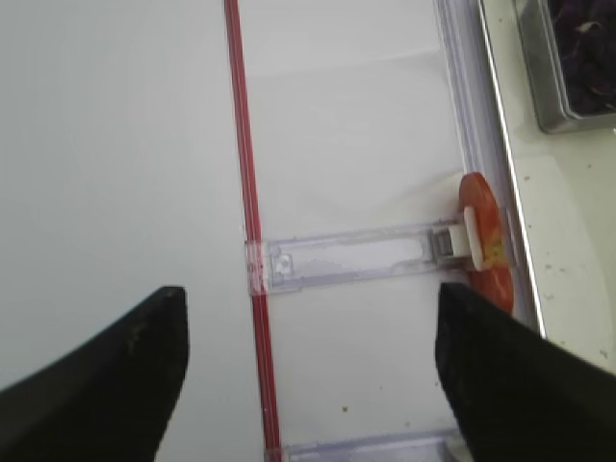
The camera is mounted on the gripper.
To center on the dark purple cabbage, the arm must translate right.
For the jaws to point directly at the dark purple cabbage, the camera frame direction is up.
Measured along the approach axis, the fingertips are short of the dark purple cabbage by 25.5 cm.
